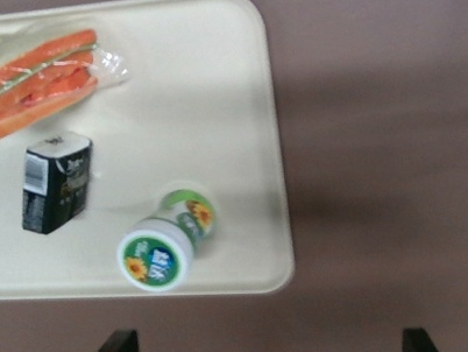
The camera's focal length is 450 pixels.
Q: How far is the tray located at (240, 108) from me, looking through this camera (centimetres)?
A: approx. 36.9 centimeters
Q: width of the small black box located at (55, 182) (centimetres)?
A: approx. 5.5 centimeters
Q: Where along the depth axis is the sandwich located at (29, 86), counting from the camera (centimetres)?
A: approx. 31.6 centimeters
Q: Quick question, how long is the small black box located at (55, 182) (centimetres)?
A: approx. 8.0 centimeters
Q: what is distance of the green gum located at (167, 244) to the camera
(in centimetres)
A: approx. 32.8 centimeters
